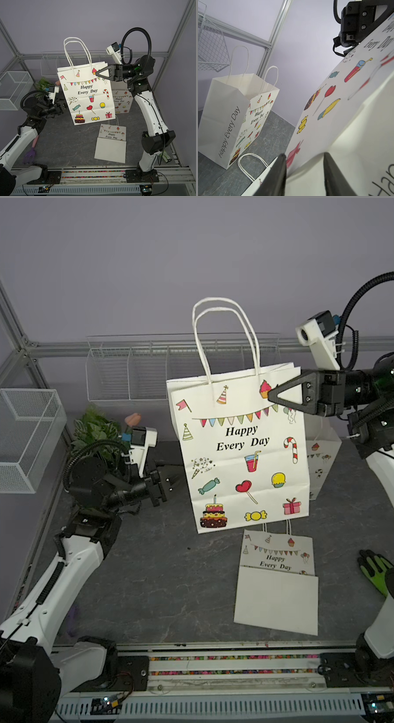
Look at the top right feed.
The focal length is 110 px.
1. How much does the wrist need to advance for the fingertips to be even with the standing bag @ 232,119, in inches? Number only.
9
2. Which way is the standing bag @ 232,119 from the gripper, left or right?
left
